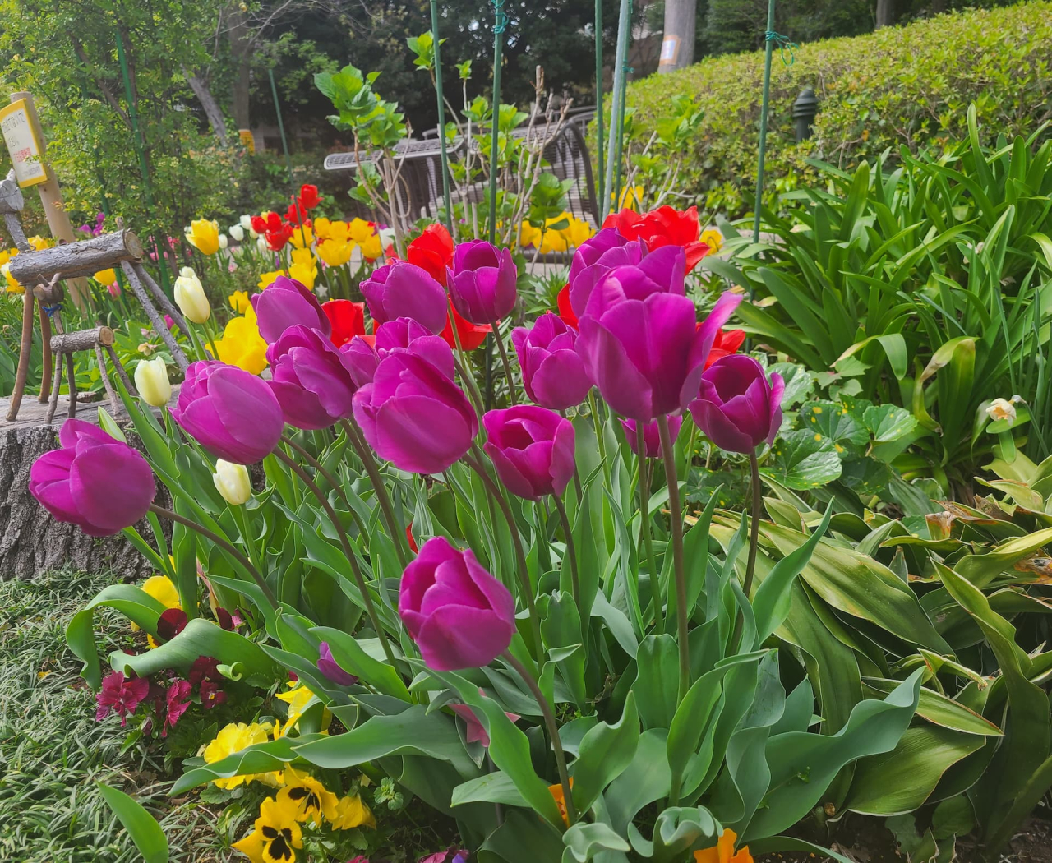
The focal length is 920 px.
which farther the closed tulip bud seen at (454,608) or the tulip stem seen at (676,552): tulip stem
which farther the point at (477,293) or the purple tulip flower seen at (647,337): point at (477,293)
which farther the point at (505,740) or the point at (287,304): point at (287,304)
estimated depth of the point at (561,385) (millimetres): 509
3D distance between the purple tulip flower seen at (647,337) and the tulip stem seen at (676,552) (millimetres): 120
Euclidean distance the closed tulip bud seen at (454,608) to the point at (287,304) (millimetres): 264
